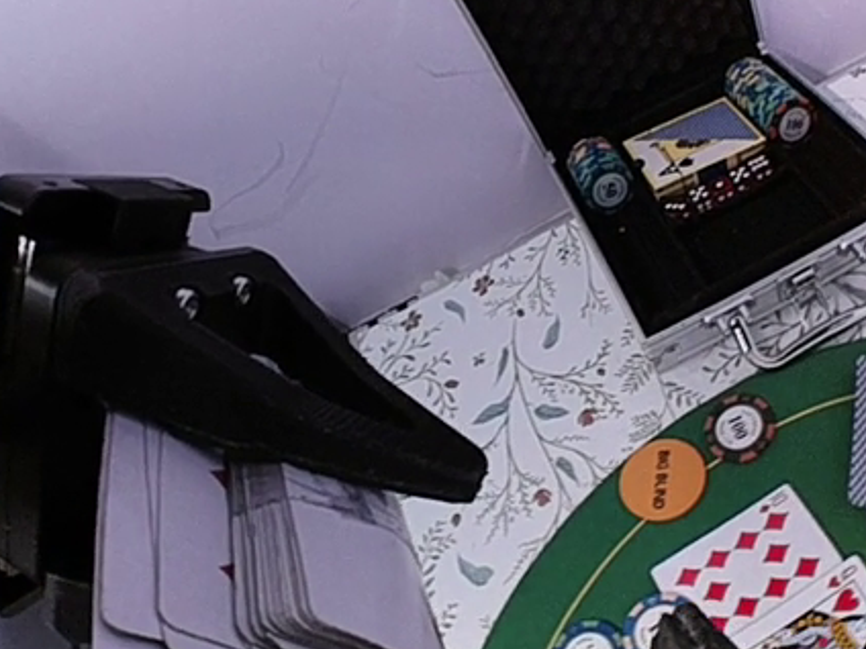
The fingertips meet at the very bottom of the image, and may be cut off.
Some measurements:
To point straight at the metal case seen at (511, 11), the robot's hand shifts in its camera picture up.
Measured along the approach axis, the fingertips are short of the metal case by 42cm.
The lateral offset of the metal case from the gripper fingertips is 3cm right.
